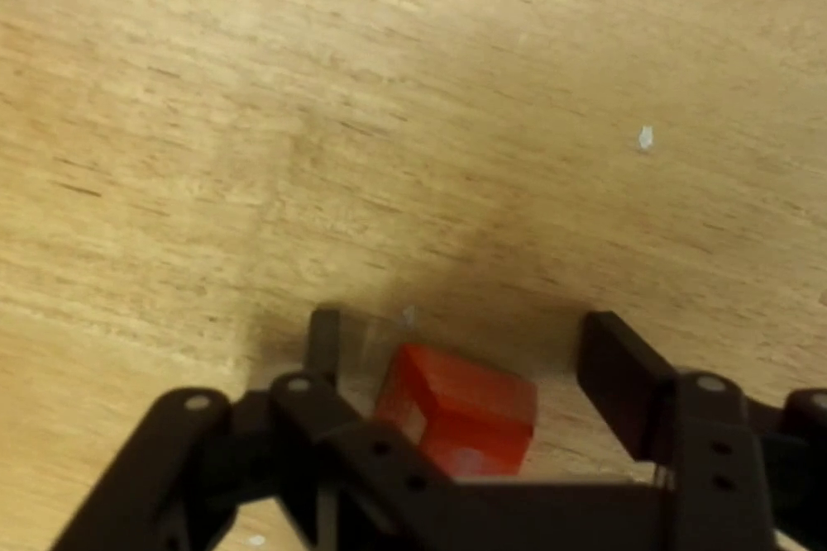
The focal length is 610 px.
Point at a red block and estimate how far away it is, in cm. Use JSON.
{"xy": [459, 406], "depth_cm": 14.1}
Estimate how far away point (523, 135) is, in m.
0.15
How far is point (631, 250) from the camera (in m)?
0.16
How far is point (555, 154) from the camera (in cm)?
15.0
